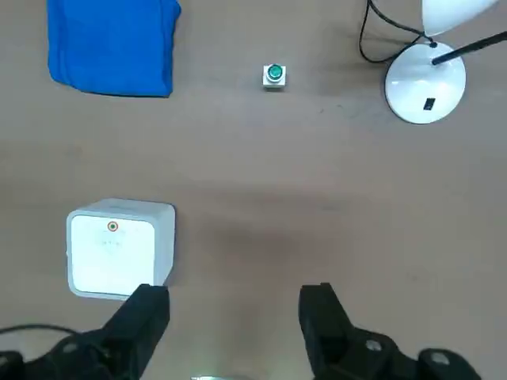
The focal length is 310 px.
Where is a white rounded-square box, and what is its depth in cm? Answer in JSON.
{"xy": [118, 247], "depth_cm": 48.9}
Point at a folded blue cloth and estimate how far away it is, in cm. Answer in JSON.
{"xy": [113, 43], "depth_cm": 51.1}
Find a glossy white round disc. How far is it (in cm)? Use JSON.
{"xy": [412, 84], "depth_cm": 53.6}
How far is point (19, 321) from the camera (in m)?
0.65
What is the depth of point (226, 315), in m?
0.64
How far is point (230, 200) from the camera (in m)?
0.59
